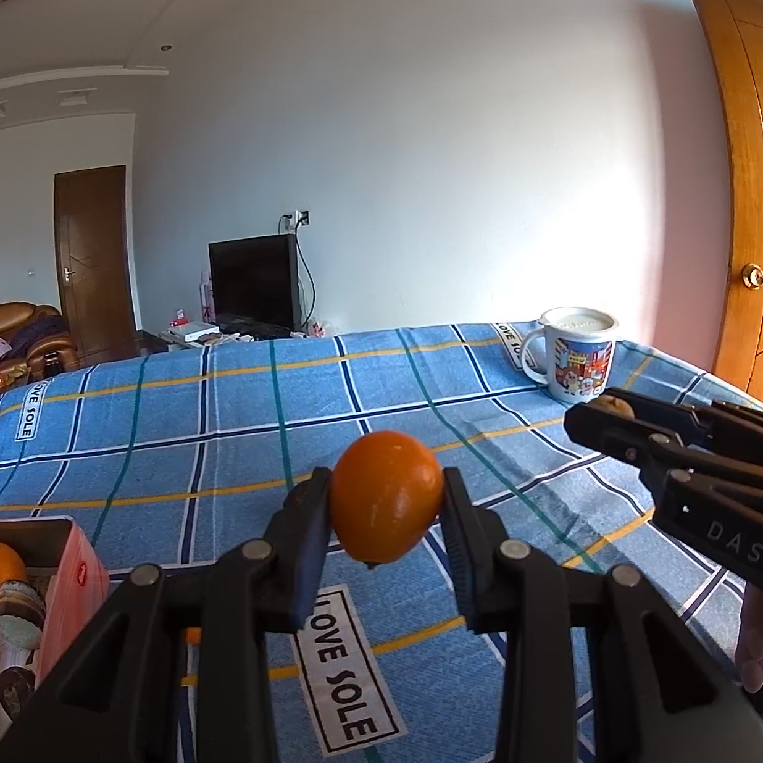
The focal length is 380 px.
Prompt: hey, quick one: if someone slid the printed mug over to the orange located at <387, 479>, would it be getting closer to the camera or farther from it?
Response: closer

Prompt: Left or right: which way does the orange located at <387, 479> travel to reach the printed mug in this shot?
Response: right

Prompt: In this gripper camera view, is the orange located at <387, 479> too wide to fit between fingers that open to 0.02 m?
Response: yes

